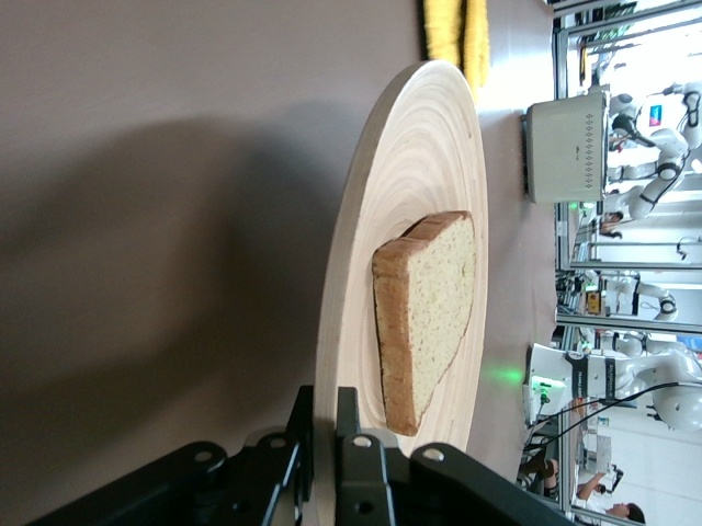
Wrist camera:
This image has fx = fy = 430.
So is the toast at <433, 296> further from the camera than 14cm, would you say? Answer: Yes
The point at <13, 276> or the point at <163, 226>, which one's closer? Answer: The point at <13, 276>
Straight-line distance, the toast at <433, 296> to the point at <163, 226>? Answer: 15.5cm
In this picture, how far from the camera is the point at <365, 281>? Answer: 21.8cm
How far away does the point at <101, 77> sit from the point where this was shot? Answer: 17.7cm
quick q: the point at <259, 466> under 25cm from the cam? Answer: Yes
Report the depth value at the point at <279, 308>. Answer: 27.7cm
